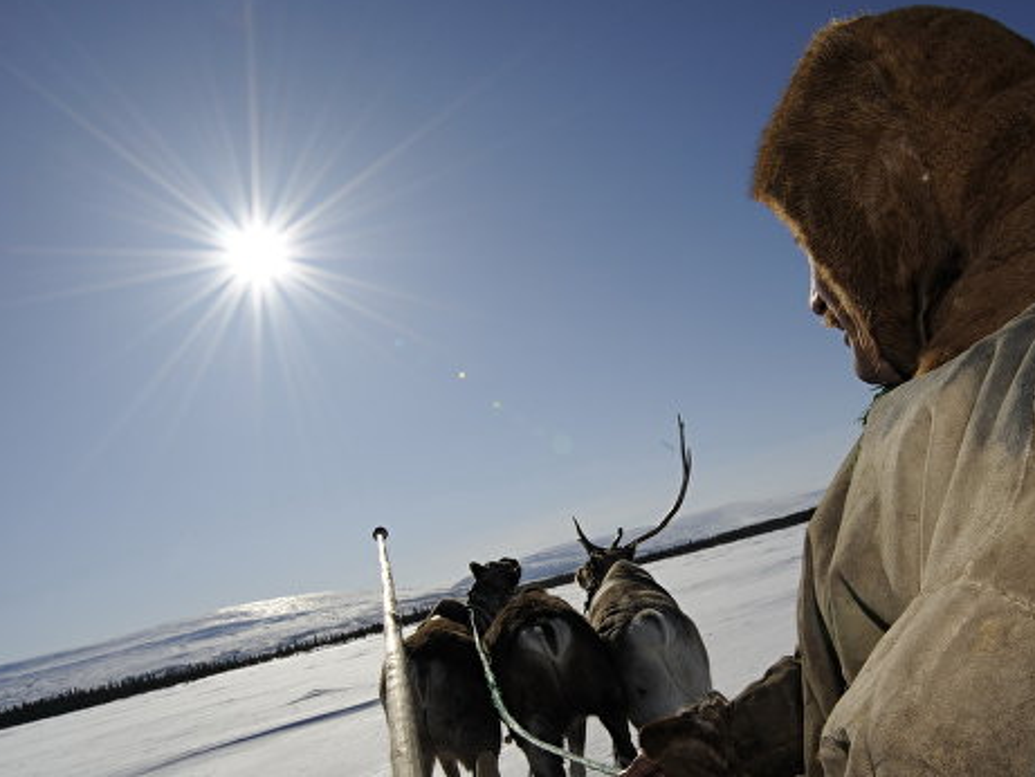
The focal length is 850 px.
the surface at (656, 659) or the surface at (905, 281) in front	the surface at (905, 281)
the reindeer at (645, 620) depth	430 centimetres
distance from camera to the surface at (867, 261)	121 centimetres
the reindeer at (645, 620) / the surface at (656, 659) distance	20 centimetres
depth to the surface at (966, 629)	82 centimetres
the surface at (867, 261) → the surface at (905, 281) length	6 centimetres
